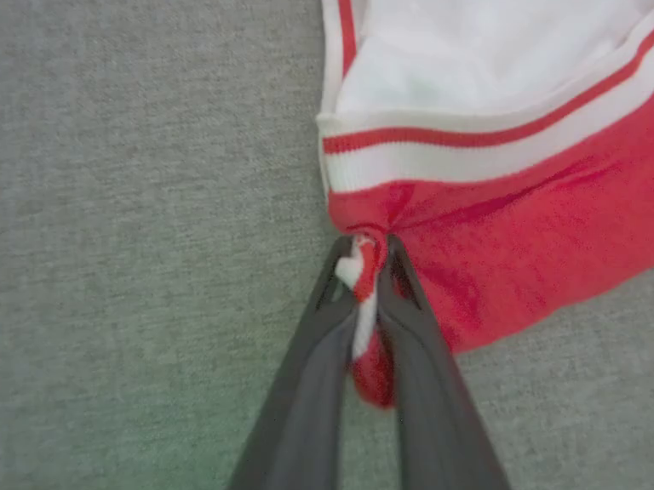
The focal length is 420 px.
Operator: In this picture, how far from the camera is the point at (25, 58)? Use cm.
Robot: about 11.1 centimetres
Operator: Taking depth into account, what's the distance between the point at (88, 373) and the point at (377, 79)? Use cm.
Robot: about 9.8 centimetres
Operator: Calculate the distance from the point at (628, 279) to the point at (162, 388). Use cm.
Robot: about 12.0 centimetres
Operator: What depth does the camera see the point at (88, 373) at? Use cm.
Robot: about 10.2 centimetres
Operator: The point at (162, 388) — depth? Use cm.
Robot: about 10.1 centimetres
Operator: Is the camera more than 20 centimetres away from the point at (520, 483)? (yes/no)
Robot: no
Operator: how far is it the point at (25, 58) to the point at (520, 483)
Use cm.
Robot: about 16.8 centimetres
